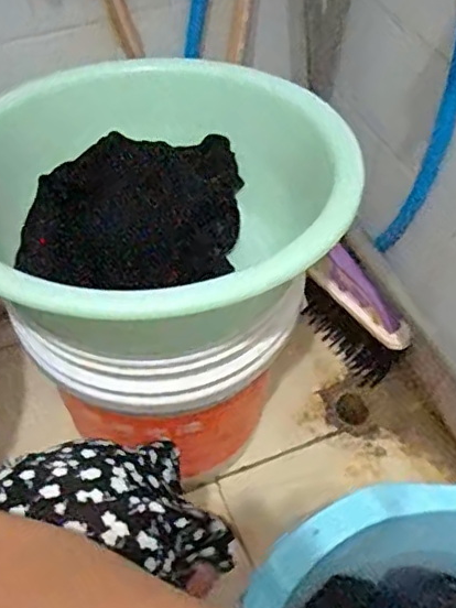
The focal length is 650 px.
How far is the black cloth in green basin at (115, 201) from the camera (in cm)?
64.0
